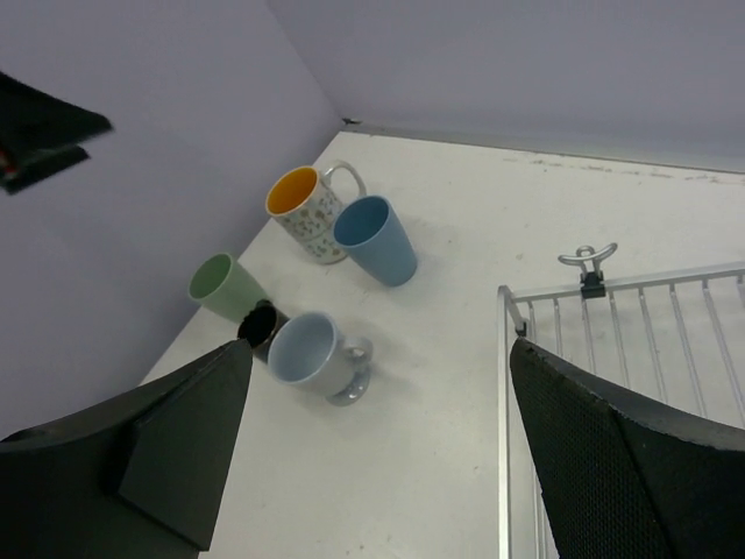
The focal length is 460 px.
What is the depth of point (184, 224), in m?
0.755
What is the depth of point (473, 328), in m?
0.508
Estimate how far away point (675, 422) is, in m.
0.078
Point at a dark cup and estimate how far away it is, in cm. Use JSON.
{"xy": [262, 323], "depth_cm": 56.4}
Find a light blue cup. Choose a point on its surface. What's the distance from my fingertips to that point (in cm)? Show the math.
Where the fingertips would meet: pixel (377, 341), depth ~ 14.9 cm
Light blue cup: pixel (394, 256), depth ~ 54.4 cm
Ahead = object depth - fingertip depth = 54.4 - 14.9 = 39.5 cm
Right of the fingertips ~ 1.6 cm
Down from the fingertips ~ -5.3 cm
Straight-line distance = sqrt(ahead**2 + right**2 + down**2) = sqrt(39.5**2 + 1.6**2 + (-5.3)**2) = 39.9 cm
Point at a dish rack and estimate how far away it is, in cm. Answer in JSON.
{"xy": [660, 334], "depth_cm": 41.6}
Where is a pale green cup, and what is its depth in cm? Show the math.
Position in the image: (224, 288)
Edge pixels: (207, 308), (245, 270)
Span in the image = sqrt((245 - 207)**2 + (308 - 270)**2) = 54 px
Actual span ~ 7.1 cm
Distance = focal length * actual span / span in the image = 460 * 7.1 / 54 = 60.5 cm
